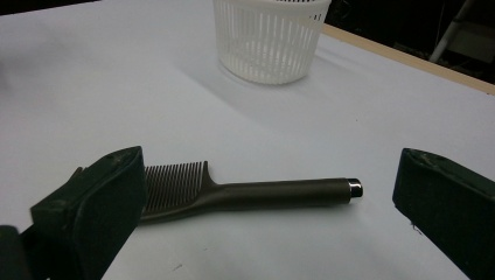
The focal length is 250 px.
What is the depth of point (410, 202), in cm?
7.9
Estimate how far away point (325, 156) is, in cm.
22.5
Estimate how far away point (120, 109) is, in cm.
26.3
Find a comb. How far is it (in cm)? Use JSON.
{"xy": [186, 195], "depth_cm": 18.2}
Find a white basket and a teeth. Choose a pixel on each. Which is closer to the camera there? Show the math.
White basket: at (269, 29), depth ≈ 25.0 cm
Teeth: at (172, 180), depth ≈ 19.3 cm
Depths: 19.3 < 25.0
Answer: teeth
